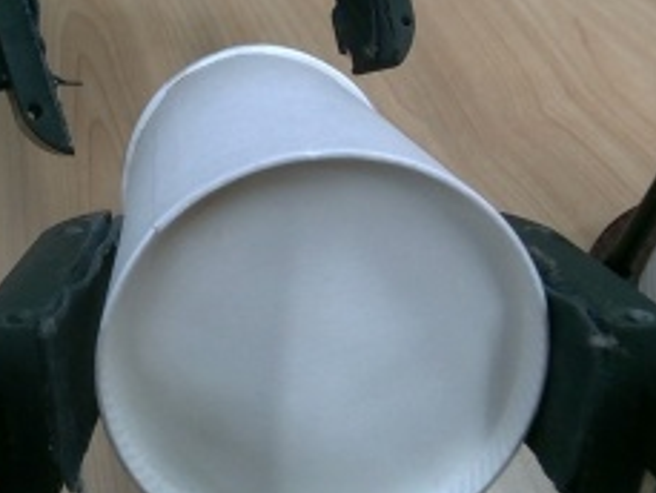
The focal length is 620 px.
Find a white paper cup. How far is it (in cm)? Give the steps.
Location: (322, 359)
Edges: (146, 489), (434, 162)
Size in pixels = sqrt((434 - 146)**2 + (489 - 162)**2) = 436 px
Physical size ~ 5.2 cm
Depth = focal length * physical size / size in pixels = 620 * 5.2 / 436 = 7.4 cm
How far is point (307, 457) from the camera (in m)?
0.079
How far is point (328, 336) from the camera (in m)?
0.076
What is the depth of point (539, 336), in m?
0.076
